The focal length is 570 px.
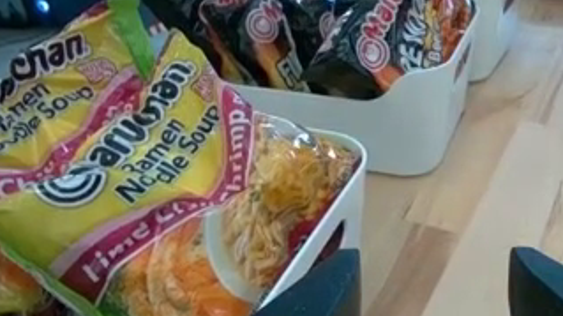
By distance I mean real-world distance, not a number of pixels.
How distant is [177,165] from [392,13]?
0.187 m

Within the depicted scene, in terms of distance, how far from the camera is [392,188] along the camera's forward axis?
373mm

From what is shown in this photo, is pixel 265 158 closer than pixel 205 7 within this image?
Yes

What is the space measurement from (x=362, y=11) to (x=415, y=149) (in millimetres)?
93

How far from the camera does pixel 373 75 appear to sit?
34.2 centimetres

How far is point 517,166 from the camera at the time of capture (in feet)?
1.231

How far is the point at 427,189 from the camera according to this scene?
1.203ft

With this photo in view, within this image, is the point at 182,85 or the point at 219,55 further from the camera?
the point at 219,55

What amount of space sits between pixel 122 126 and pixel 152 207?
4.6cm

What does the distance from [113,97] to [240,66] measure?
0.127 metres

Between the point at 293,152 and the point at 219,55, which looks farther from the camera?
the point at 219,55

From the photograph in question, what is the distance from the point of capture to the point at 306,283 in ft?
0.285

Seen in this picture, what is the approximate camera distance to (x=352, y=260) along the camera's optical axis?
0.098 m

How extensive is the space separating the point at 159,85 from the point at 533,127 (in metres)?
0.289

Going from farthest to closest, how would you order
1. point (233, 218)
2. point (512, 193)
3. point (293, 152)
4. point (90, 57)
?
point (512, 193)
point (90, 57)
point (293, 152)
point (233, 218)

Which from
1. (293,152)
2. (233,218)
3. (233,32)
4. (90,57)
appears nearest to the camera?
(233,218)

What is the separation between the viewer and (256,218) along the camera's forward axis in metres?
0.224

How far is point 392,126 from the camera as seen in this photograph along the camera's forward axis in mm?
353

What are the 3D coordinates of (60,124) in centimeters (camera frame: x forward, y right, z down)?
(26.9, -9.4, -1.4)

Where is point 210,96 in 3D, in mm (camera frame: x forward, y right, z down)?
(257, -29, -27)

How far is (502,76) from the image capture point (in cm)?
49.3

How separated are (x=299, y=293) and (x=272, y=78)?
0.309m

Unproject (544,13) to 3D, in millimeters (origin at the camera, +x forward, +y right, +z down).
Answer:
(615, 298, -166)
